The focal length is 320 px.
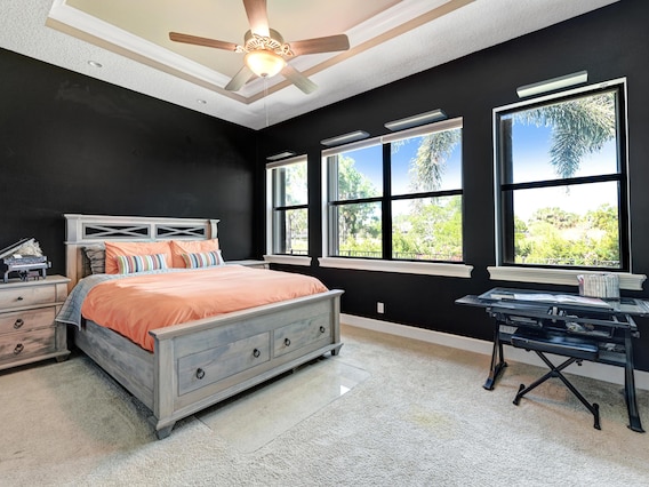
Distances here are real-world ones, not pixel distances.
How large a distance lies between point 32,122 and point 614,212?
552 centimetres

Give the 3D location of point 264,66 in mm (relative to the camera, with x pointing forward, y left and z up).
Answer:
(2464, 460, 1362)

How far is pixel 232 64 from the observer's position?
3816 millimetres

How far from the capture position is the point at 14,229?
127 inches

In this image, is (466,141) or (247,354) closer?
(247,354)

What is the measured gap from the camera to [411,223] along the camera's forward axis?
377cm

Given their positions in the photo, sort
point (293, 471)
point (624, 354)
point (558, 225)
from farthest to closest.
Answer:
point (558, 225)
point (624, 354)
point (293, 471)

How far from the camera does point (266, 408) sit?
2.15m

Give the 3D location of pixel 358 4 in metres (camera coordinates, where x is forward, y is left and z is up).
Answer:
(2.81, -0.30, 2.12)

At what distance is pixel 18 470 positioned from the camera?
1593mm

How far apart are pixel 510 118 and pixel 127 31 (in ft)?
12.7

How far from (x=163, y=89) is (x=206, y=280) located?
2665 mm

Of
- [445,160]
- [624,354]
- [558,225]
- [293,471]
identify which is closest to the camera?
[293,471]

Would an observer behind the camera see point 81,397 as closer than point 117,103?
Yes

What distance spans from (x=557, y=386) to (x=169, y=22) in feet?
15.1

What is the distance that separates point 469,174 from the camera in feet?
10.5

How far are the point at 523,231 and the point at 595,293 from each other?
848 millimetres

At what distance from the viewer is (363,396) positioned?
2.30 metres

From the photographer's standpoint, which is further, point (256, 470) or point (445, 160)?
point (445, 160)

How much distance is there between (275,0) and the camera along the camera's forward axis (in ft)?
9.10

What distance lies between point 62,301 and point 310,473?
2.82m

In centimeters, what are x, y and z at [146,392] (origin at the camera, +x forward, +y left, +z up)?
(201, 111, -93)

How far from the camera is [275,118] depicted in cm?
497
